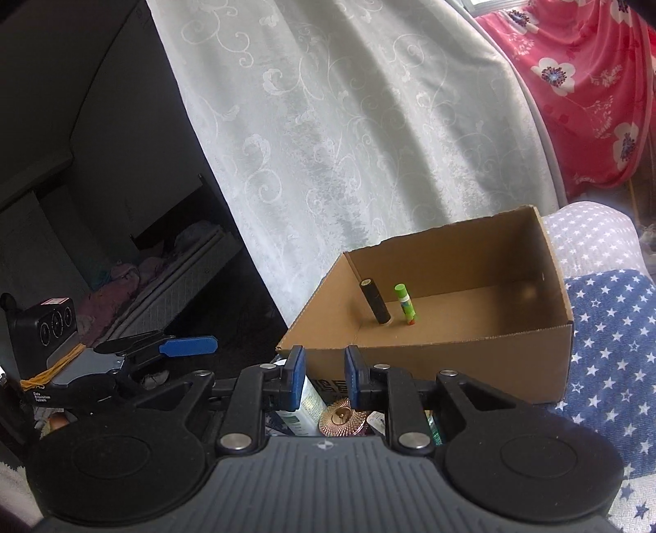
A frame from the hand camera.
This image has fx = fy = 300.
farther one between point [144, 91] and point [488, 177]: point [144, 91]
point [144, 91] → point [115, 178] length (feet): 3.7
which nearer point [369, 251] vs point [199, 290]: point [369, 251]
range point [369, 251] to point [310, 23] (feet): 2.6
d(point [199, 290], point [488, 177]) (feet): 6.1
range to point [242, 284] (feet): 7.8
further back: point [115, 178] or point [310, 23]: point [115, 178]
